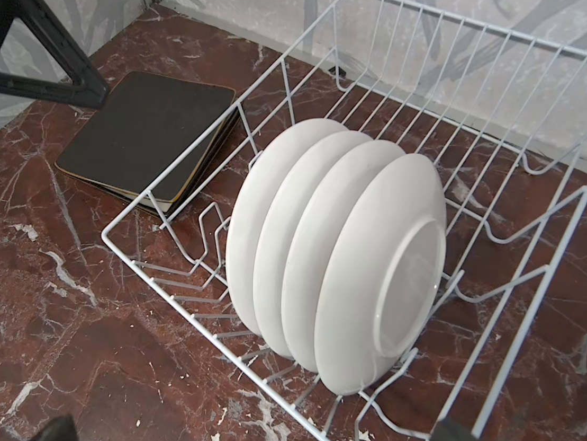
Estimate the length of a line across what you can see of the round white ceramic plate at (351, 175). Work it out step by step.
True size ≈ 15.9 cm
Opposite edges: (287, 345), (369, 141)
Apparent size = √((369 − 287)² + (345 − 141)²) = 220 px
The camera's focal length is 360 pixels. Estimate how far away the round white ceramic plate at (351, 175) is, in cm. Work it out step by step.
Distance from the camera = focal length × true size ÷ apparent size = 360 × 15.9 ÷ 220 = 26.0 cm
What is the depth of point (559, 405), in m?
0.330
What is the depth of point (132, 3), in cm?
77.1
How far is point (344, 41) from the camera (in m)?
0.574
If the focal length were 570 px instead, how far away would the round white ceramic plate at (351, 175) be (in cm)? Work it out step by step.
Distance from the camera = focal length × true size ÷ apparent size = 570 × 15.9 ÷ 220 = 41.2 cm
